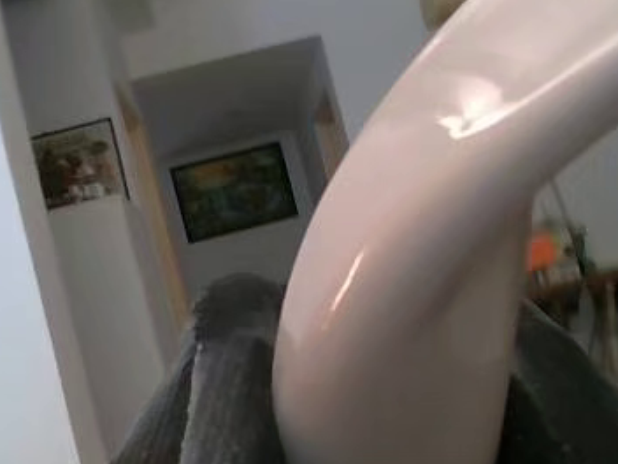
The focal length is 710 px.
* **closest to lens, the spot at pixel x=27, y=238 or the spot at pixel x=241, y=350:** the spot at pixel x=241, y=350
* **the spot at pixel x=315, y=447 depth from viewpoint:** 5.9 centimeters
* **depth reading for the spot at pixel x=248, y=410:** 6.1 centimeters
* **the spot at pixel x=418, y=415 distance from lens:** 5.8 centimeters
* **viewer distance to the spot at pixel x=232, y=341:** 6.8 centimeters
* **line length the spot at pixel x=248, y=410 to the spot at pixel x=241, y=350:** 0.7 centimeters
